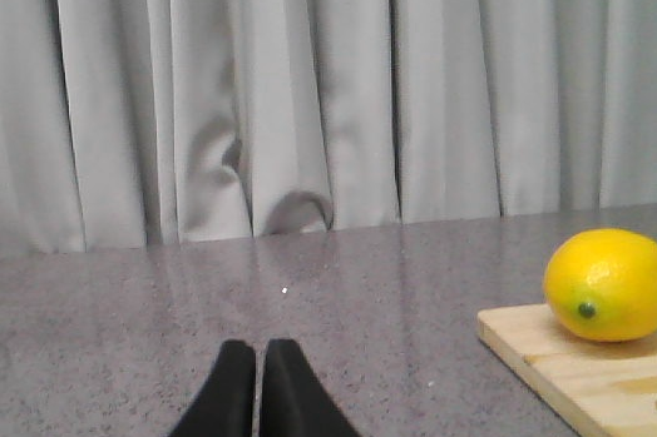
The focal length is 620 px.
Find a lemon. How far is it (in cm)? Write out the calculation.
Pixel: (603, 273)
Edges: (601, 229), (601, 339)
Apparent span = 339 − 229 = 110 px
Physical span ≈ 6.4 cm
Distance = focal length × physical span / apparent span = 620 × 6.4 / 110 = 36.1 cm
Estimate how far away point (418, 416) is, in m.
0.335
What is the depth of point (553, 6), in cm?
69.9
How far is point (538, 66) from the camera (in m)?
0.714
